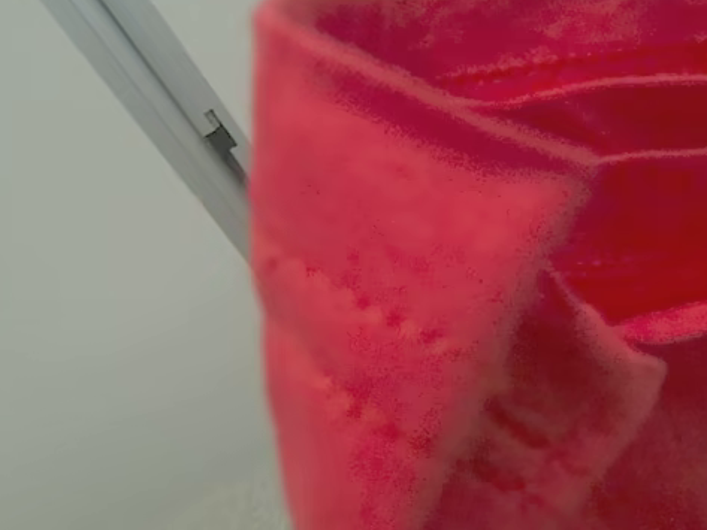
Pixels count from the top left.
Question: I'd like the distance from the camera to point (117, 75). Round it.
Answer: 61 cm

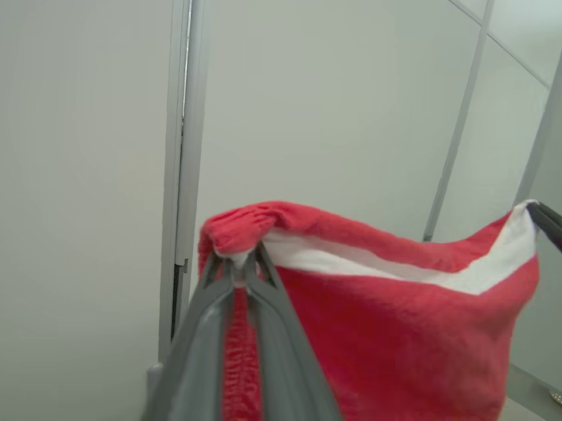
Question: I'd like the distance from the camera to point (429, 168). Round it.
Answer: 120 cm

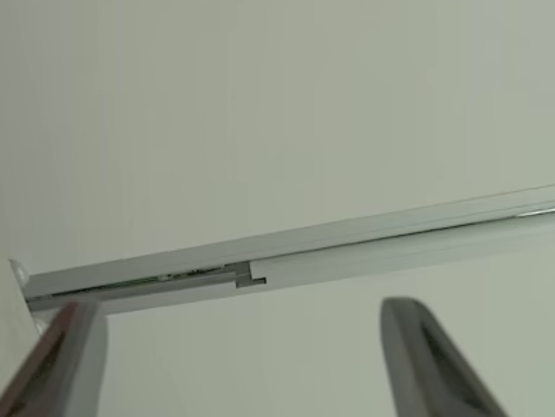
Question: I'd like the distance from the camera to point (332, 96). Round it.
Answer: 70 cm

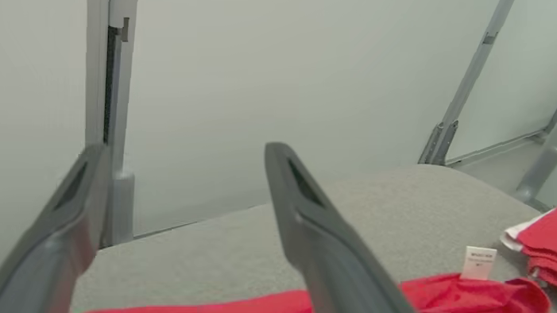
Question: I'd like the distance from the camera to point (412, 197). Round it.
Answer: 54 cm

